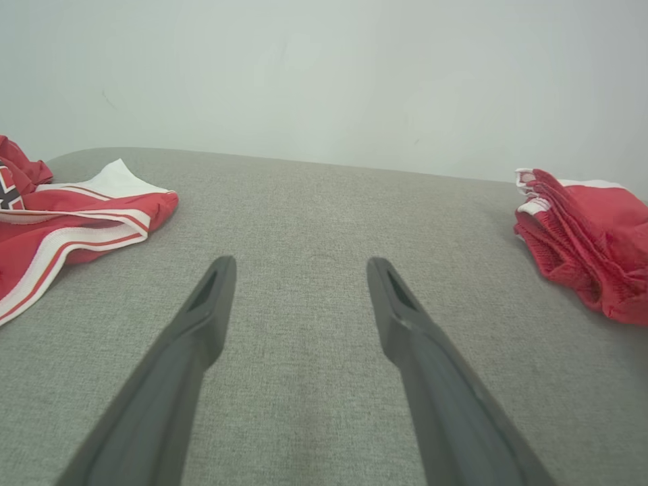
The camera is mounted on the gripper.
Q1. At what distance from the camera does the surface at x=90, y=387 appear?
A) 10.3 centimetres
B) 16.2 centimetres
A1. B

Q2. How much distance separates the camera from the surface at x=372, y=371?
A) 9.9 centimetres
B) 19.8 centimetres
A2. B

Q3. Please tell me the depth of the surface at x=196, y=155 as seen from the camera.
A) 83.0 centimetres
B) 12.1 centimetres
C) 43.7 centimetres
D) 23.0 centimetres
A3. C

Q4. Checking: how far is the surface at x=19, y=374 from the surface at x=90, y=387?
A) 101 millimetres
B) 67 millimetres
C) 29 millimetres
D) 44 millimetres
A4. D

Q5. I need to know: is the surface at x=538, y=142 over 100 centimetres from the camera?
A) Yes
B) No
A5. B

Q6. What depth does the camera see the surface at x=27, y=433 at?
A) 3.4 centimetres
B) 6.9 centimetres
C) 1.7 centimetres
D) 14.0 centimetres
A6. D

